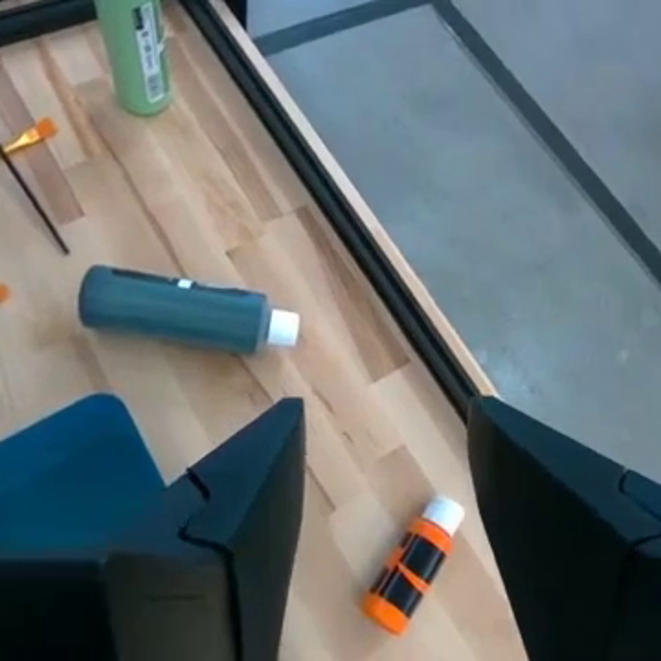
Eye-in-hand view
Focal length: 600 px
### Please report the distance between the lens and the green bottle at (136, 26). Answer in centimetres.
The green bottle at (136, 26) lies at roughly 47.1 centimetres from the camera.

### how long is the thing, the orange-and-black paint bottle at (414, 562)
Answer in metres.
The estimate for the length of the orange-and-black paint bottle at (414, 562) is 0.098 metres.

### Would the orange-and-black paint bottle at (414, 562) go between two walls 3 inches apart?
yes

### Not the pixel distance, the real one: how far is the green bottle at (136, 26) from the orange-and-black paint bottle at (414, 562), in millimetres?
Taking depth into account, the green bottle at (136, 26) and the orange-and-black paint bottle at (414, 562) are 459 millimetres apart.

